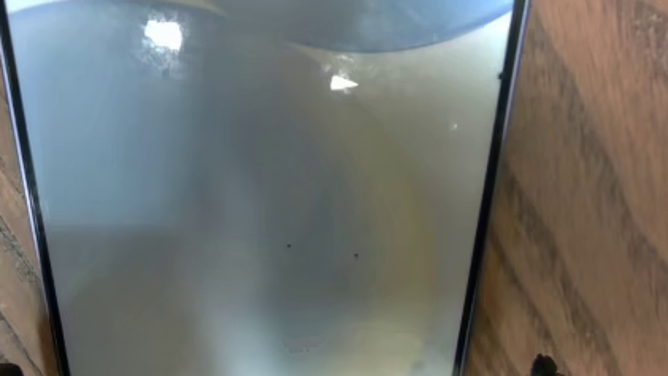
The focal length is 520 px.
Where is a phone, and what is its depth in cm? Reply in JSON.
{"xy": [261, 70], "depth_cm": 8.5}
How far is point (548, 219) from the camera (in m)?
0.099
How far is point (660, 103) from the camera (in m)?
0.092
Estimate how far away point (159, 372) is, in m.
0.103
